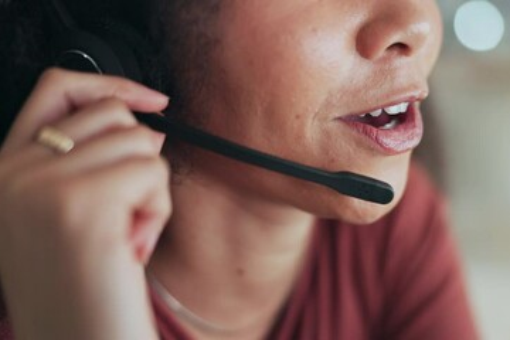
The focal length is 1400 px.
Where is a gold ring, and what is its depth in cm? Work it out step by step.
Location: (55, 139)
Edges: (38, 132), (74, 146)
Apparent span = sqrt((74 - 38)^2 + (146 - 132)^2) = 39 px
Physical span: about 1.7 cm
Depth = focal length * physical span / apparent span = 1400 * 1.7 / 39 = 61.0 cm
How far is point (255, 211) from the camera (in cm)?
77.9
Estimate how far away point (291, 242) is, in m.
0.821
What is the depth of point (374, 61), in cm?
70.9
